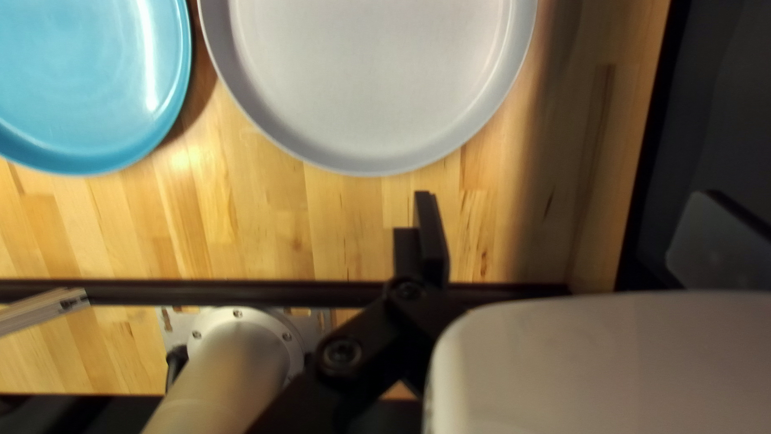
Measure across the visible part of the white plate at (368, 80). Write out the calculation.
Real size ≈ 22.4 cm
Edge pixels: (227, 87), (510, 87)
Size in pixels = 510 - 227 = 283 px
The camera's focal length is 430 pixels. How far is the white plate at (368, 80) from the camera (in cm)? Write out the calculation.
Depth = focal length · real size / size in pixels = 430 · 22.4 / 283 = 34.0 cm
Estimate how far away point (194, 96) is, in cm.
37.0
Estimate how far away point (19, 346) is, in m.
0.489
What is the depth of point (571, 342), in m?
0.070
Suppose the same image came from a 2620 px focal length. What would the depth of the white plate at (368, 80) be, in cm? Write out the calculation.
Depth = focal length · real size / size in pixels = 2620 · 22.4 / 283 = 207.4 cm
